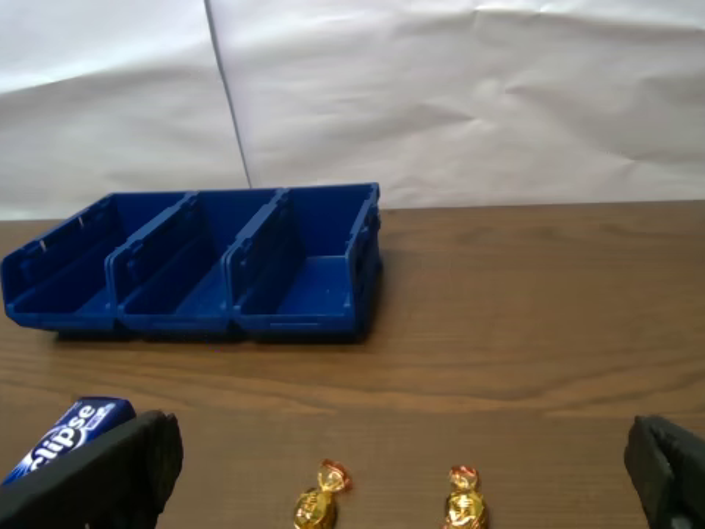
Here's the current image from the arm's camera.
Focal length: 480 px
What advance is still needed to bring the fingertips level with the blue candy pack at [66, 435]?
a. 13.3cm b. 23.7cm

a

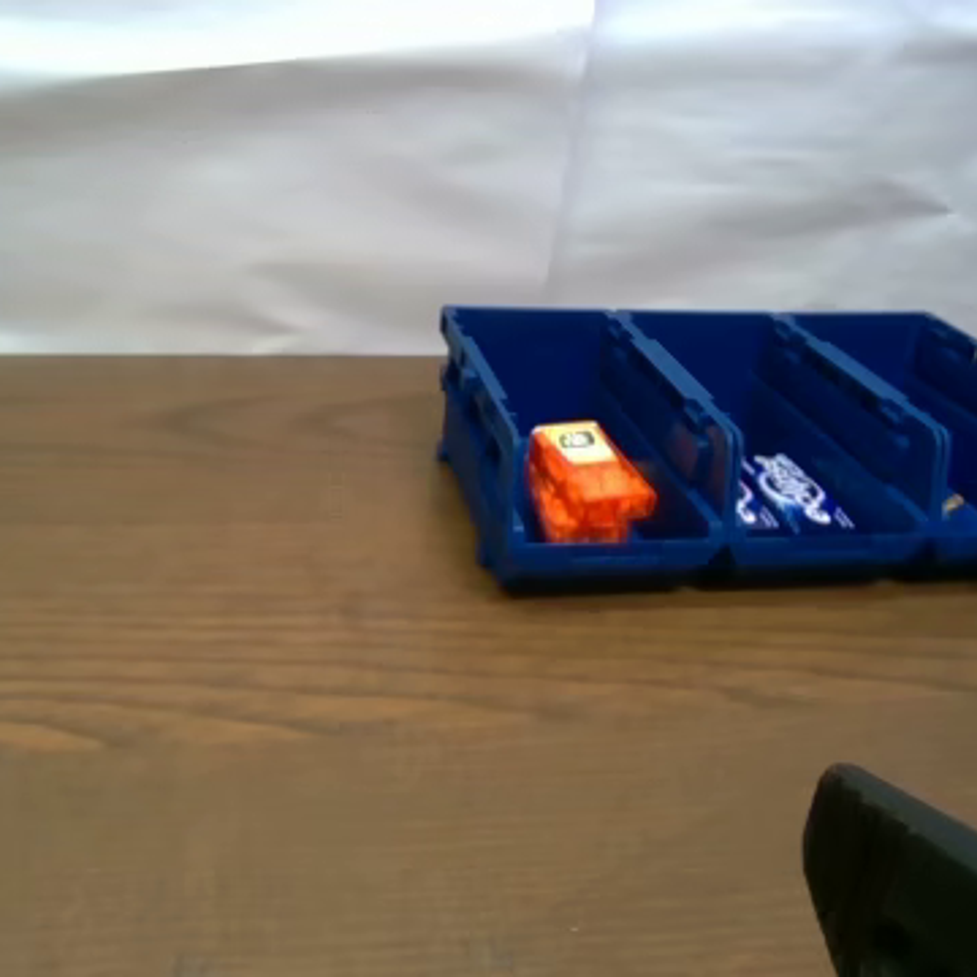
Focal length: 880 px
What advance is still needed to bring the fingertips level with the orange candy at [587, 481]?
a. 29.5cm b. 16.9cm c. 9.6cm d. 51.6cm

a

